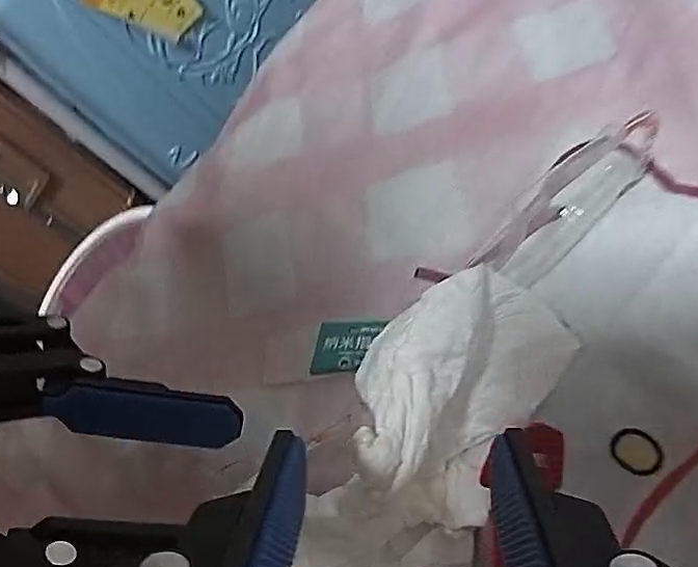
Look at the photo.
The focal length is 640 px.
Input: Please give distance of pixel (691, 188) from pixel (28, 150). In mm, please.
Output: Taking depth into account, pixel (691, 188) and pixel (28, 150) are 928 mm apart.
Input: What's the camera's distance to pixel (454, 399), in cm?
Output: The distance from the camera to pixel (454, 399) is 14.9 cm.
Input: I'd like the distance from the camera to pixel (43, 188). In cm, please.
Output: In this image, the depth of pixel (43, 188) is roughly 91.2 cm.
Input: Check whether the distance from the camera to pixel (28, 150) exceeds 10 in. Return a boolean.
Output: true
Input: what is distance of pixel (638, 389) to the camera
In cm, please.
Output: The camera sees pixel (638, 389) at a depth of 16.2 cm.
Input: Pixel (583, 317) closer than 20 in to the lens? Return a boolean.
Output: true
